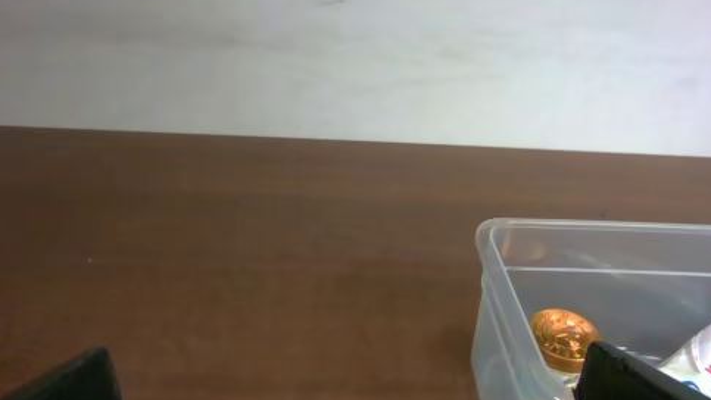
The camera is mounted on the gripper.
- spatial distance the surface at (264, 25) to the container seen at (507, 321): 17.9 inches
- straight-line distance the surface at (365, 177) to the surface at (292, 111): 5.6 inches
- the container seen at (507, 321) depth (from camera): 8.7 inches
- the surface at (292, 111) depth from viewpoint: 23.7 inches
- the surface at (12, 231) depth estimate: 16.4 inches
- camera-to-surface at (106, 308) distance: 13.5 inches
